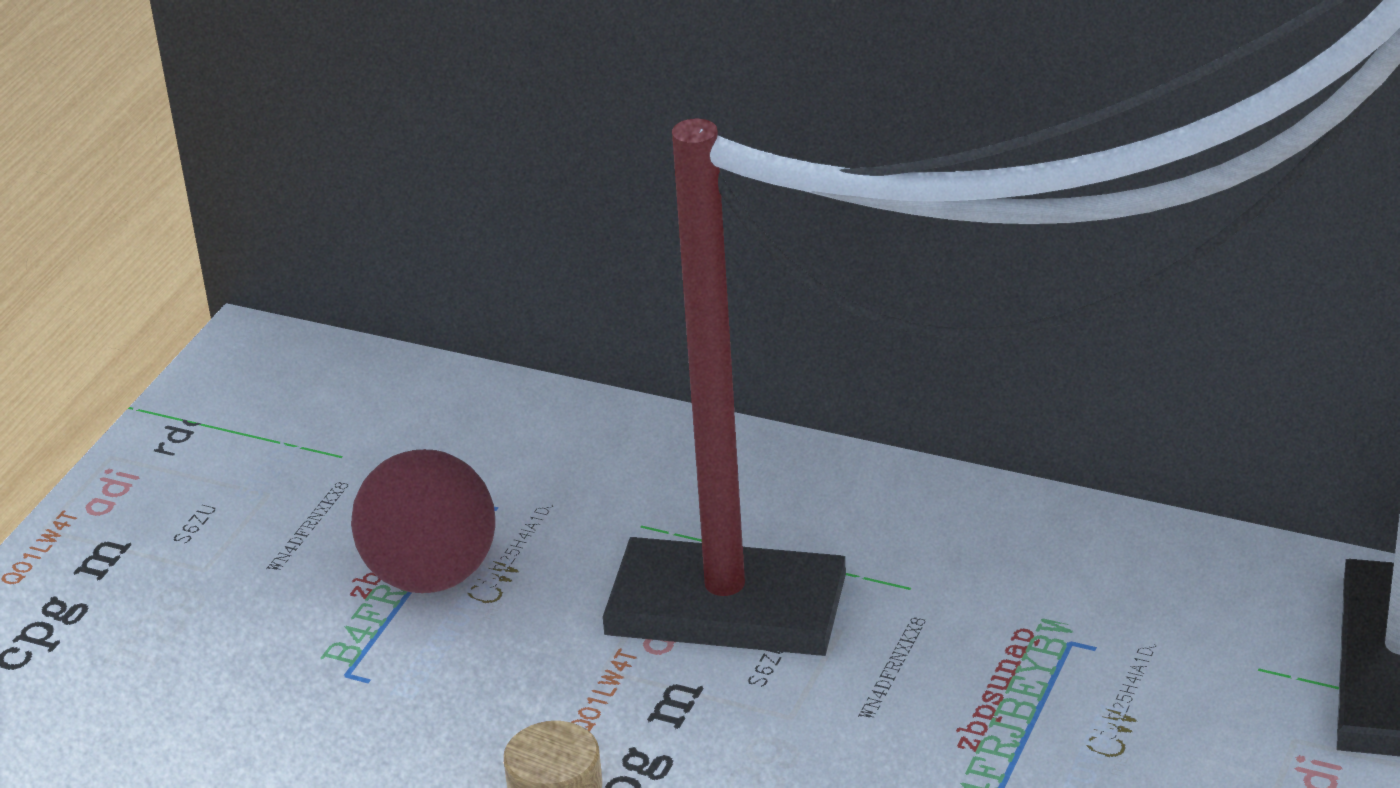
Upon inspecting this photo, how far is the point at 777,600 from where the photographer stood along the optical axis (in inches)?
52.04

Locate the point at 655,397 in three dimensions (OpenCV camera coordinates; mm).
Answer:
(-23, 2, 1475)

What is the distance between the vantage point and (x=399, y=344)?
1.524m

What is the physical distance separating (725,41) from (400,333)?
0.942 feet

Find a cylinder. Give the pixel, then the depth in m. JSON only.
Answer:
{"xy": [553, 757], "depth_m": 1.239}

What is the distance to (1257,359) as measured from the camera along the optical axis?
51.74 inches

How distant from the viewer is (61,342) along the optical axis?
3049 millimetres

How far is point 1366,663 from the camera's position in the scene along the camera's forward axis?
1.267 meters

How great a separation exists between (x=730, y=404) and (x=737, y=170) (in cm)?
12.3

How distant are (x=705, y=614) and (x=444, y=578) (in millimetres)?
122

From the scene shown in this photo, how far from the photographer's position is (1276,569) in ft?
4.404

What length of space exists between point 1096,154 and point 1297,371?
0.207 meters

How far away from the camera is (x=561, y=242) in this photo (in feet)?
4.729

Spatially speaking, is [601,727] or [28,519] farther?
[28,519]

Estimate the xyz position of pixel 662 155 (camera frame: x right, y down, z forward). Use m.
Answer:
(-0.018, -0.113, 1.384)

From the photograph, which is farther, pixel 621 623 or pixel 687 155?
pixel 621 623

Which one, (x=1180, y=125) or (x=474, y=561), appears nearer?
(x=1180, y=125)

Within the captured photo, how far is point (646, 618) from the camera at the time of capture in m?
1.319
